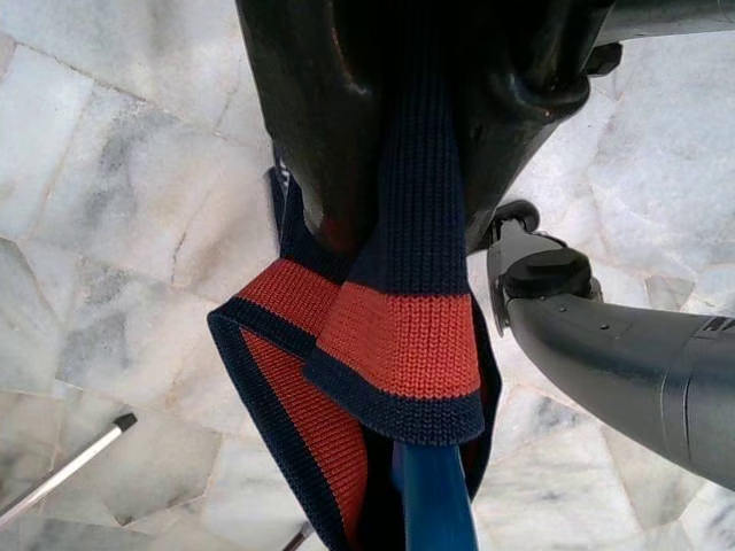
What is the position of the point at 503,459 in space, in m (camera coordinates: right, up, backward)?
(0.284, -0.361, -0.947)

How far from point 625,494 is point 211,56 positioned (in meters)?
1.18

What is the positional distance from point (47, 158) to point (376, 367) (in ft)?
2.77

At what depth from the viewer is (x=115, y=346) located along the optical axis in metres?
0.82

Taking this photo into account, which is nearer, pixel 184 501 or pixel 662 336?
pixel 662 336

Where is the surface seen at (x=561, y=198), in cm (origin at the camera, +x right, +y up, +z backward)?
(32.0, 14.3, -75.2)

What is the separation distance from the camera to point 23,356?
82.2 centimetres

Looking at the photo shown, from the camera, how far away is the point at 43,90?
683 millimetres

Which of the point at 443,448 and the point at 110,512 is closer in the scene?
the point at 443,448

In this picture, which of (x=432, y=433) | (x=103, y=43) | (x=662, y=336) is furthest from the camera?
(x=103, y=43)

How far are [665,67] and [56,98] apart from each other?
915mm

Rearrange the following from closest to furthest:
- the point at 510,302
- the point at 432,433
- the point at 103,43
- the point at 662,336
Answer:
the point at 432,433 → the point at 662,336 → the point at 510,302 → the point at 103,43

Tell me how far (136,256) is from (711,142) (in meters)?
0.95

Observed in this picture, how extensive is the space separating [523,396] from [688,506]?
0.52m

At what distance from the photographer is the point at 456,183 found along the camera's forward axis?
0.06m

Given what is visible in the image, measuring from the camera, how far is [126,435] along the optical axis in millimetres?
883

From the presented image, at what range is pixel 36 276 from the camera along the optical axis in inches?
30.49

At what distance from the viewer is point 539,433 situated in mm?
929

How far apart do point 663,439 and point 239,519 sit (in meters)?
0.94

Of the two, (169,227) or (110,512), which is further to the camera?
(110,512)

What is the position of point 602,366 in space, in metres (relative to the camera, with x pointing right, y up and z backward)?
(0.148, -0.051, -0.287)

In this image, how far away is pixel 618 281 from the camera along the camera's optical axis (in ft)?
2.66

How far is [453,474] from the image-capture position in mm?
63
